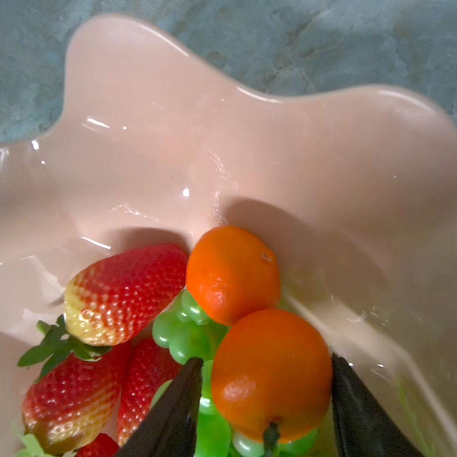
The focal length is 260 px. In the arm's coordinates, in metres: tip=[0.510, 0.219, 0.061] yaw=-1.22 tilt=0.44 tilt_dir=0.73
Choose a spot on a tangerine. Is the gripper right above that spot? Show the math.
Tangerine: pixel (269, 395)
Spot straight below the gripper: (262, 372)
Error right in the picture ≈ 0.005 m
Error up in the picture ≈ 0.004 m
Picture right, in the arm's axes = (cos(yaw), sin(yaw)) = (cos(-1.22), sin(-1.22)) = (0.344, -0.939)
Picture up, in the arm's axes = (-sin(yaw), cos(yaw)) = (0.939, 0.344)
Move = error right × picture right + error up × picture up = 0.005 × (0.344, -0.939) + 0.004 × (0.939, 0.344) = (0.005, -0.003) m
Target = tip + move = (0.510, 0.219) + (0.005, -0.003) = (0.515, 0.216) m
Distance to move = √(0.005² + (-0.003)²) = 0.006 m
Lined up (within 0.02 m)? 0.006 < 0.02, so yes
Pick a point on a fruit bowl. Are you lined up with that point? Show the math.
Fruit bowl: pixel (166, 118)
Spot straight below the gripper: (262, 372)
Error right in the picture ≈ -0.037 m
Error up in the picture ≈ 0.088 m
Picture right, in the arm's axes = (cos(yaw), sin(yaw)) = (cos(-1.22), sin(-1.22)) = (0.344, -0.939)
Picture up, in the arm's axes = (-sin(yaw), cos(yaw)) = (0.939, 0.344)
Move = error right × picture right + error up × picture up = -0.037 × (0.344, -0.939) + 0.088 × (0.939, 0.344) = (0.070, 0.065) m
Target = tip + move = (0.510, 0.219) + (0.070, 0.065) = (0.580, 0.284) m
Distance to move = √(0.070² + 0.065²) = 0.096 m
Lined up (within 0.02 m)? 0.096 ≥ 0.02, so no
